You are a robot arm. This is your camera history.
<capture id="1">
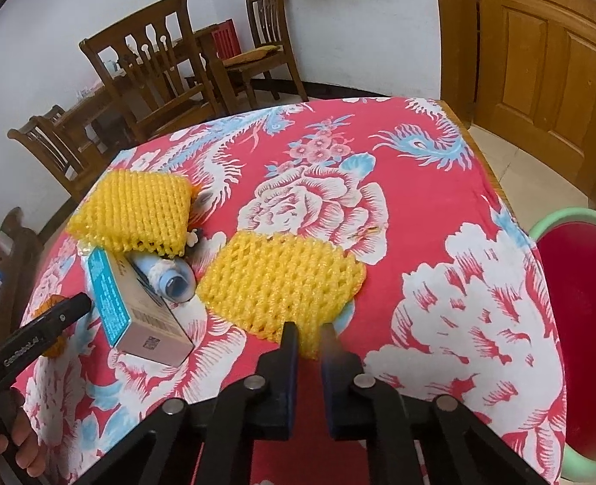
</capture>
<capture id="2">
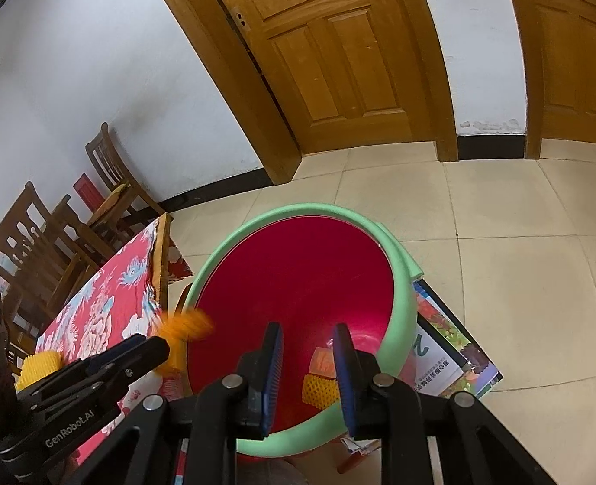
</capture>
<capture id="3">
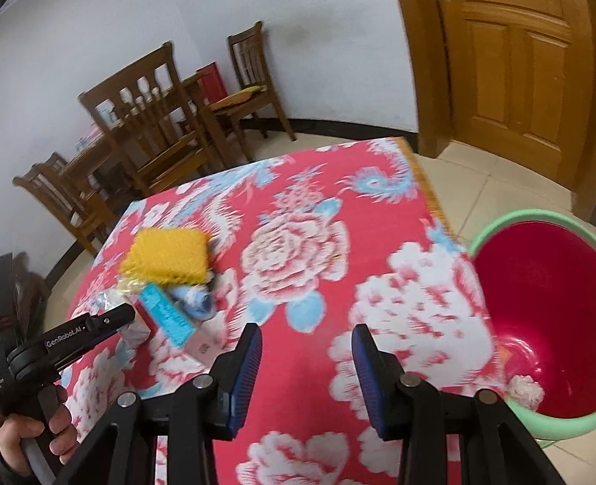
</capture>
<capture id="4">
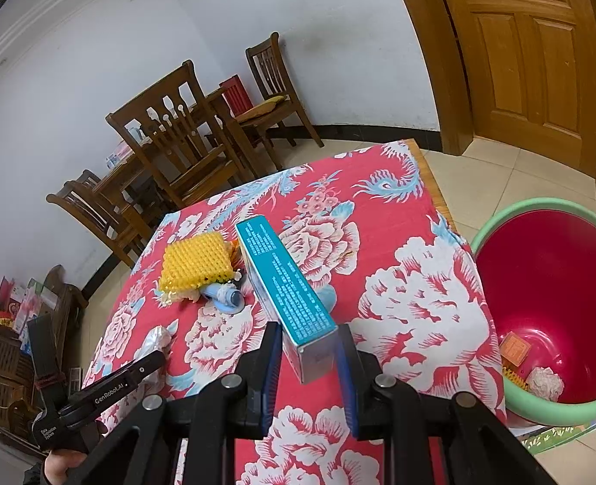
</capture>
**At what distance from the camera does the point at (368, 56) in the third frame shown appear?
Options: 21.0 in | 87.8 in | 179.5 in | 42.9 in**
42.9 in

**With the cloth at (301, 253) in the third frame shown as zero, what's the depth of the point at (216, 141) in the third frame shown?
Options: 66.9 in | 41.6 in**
41.6 in

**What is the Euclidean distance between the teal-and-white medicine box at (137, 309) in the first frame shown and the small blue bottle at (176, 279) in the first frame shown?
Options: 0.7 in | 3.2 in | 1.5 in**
1.5 in

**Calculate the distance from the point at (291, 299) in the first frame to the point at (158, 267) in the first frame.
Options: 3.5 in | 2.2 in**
3.5 in

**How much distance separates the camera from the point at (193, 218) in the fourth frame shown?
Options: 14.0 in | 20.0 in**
20.0 in

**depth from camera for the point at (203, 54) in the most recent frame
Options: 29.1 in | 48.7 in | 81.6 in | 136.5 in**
81.6 in

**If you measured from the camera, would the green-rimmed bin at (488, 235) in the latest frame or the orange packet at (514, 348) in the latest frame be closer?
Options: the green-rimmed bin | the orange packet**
the green-rimmed bin

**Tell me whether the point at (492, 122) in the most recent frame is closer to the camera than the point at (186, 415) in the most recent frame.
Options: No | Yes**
No

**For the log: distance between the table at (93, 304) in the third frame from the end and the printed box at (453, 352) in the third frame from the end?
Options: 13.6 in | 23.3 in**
23.3 in

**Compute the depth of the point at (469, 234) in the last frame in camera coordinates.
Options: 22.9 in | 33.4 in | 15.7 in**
33.4 in

